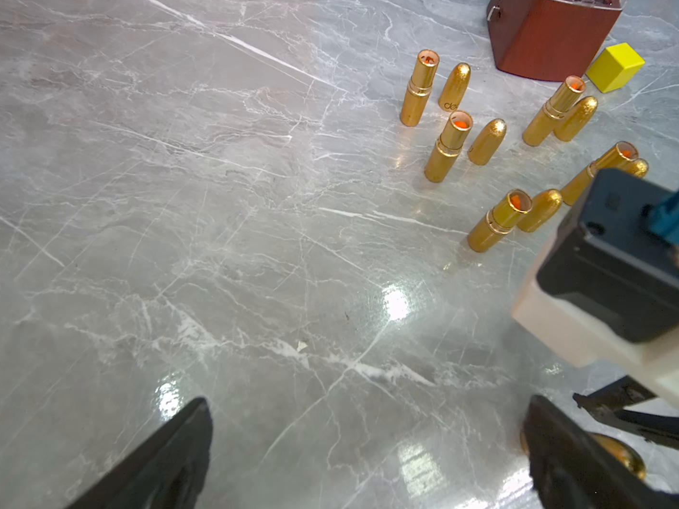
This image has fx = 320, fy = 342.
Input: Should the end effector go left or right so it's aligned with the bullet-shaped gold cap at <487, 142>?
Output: right
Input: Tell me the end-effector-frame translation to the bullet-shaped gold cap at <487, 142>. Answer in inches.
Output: right: 3.7 in; up: 1.2 in; forward: 7.7 in
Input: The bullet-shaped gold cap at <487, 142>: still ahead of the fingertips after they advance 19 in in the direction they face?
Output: no
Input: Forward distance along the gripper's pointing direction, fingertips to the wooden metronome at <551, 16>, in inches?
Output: 10.6 in
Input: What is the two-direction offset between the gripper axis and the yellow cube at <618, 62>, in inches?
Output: right: 9.5 in; up: 3.3 in
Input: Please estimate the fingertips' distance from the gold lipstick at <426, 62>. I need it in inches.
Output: 8.9 in
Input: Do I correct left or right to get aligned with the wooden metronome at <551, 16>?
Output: right
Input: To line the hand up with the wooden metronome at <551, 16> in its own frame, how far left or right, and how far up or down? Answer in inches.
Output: right: 6.3 in; up: 4.6 in
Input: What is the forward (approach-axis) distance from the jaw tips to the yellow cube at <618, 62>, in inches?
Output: 11.2 in
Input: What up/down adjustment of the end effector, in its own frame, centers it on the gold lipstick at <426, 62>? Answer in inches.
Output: up: 3.3 in
